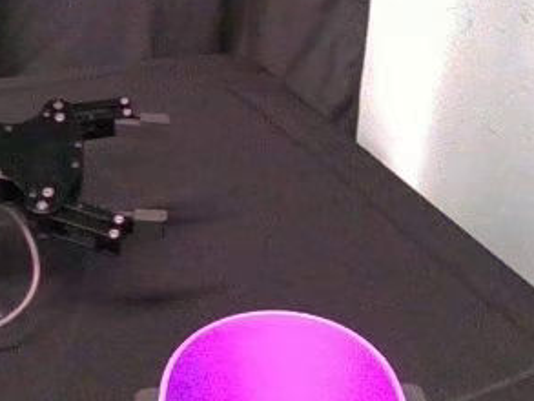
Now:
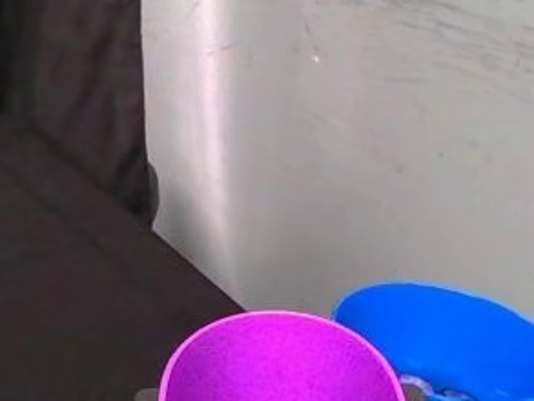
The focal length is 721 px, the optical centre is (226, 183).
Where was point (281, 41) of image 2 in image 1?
[509, 6]
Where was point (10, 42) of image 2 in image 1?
out of view
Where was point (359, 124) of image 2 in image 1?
out of view
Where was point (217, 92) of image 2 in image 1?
[427, 52]
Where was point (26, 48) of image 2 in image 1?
out of view
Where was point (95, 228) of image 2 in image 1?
[340, 165]
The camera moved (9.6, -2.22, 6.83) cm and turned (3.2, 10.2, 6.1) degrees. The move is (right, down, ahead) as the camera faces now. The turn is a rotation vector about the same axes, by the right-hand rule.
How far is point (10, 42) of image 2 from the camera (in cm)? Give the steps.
Same point in image 1: out of view, so can't triangulate
Depth by eye ~ 84.9 cm
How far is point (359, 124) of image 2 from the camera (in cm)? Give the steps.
Same point in image 1: out of view, so can't triangulate
Depth by eye ~ 76.8 cm
